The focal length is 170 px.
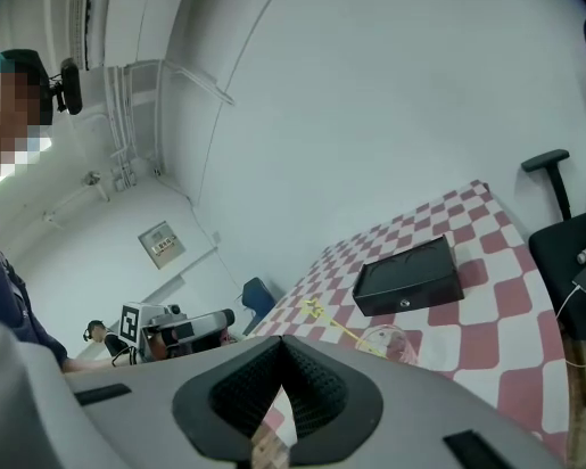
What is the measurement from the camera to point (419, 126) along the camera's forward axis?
0.590 meters

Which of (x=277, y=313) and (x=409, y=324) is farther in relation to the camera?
(x=277, y=313)

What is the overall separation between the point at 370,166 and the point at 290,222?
0.721 m

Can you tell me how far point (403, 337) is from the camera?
0.710 ft

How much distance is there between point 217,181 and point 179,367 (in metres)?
1.863

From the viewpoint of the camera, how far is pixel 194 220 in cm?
236.8

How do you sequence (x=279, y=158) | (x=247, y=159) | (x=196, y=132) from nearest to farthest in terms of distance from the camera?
(x=279, y=158) < (x=247, y=159) < (x=196, y=132)

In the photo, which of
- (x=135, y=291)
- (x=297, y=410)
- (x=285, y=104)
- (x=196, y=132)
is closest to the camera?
(x=297, y=410)

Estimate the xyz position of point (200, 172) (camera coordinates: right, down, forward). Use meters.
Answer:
(-1.029, -0.720, 1.757)

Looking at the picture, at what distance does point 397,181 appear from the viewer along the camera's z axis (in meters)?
0.770

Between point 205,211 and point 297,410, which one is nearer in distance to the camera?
point 297,410

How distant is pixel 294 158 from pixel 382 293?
94.3cm

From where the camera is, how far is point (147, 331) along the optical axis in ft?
0.578

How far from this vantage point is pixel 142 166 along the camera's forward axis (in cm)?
194.1

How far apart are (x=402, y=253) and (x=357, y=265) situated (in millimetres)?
289

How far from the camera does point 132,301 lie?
1.532 metres

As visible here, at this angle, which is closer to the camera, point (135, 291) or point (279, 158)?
point (279, 158)

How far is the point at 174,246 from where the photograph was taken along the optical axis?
209.6 centimetres

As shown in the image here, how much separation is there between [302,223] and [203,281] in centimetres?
174.6

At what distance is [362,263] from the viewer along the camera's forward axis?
68.9 centimetres

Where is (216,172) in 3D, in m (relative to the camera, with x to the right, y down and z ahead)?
(-0.751, -0.632, 1.592)

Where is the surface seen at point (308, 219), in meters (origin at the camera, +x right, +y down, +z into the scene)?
(0.114, -0.111, 1.231)

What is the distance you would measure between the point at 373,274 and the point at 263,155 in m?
1.083
